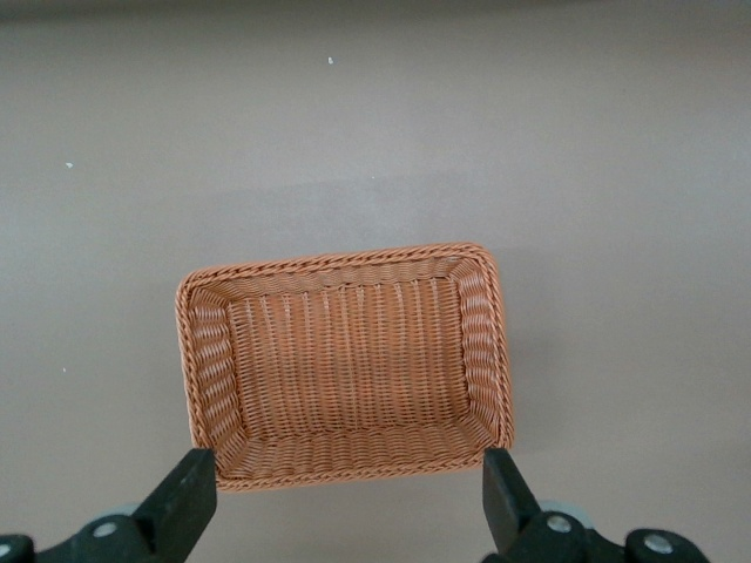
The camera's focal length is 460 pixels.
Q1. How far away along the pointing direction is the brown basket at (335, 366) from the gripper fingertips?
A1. about 366mm

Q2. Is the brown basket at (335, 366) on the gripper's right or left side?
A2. left

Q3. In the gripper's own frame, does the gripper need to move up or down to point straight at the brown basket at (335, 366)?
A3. down

